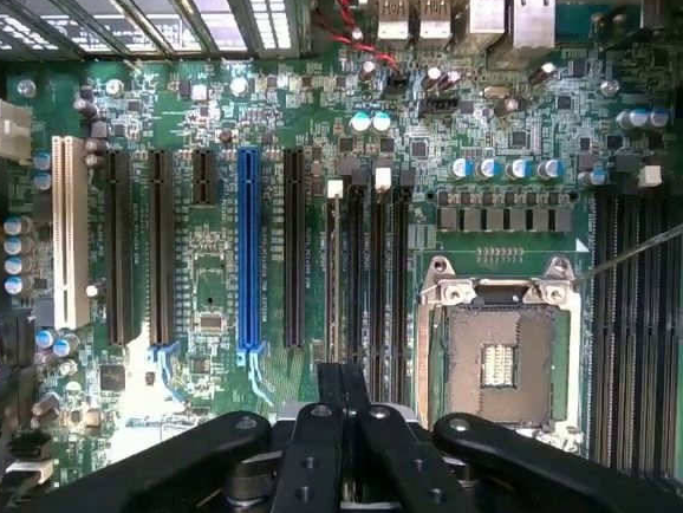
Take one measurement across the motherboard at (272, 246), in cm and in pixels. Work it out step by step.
Physical size ≈ 27.1 cm
Opposite edges: (13, 262), (600, 228)
Size in pixels = √((600 − 13)² + (262 − 228)²) = 588 px
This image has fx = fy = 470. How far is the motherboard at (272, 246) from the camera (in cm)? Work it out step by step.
Depth = focal length × physical size / size in pixels = 470 × 27.1 / 588 = 21.7 cm
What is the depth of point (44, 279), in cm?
21.9
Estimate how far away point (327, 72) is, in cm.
21.4
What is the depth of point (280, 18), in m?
0.172
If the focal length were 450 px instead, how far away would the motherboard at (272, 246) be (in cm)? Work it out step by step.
Depth = focal length × physical size / size in pixels = 450 × 27.1 / 588 = 20.7 cm
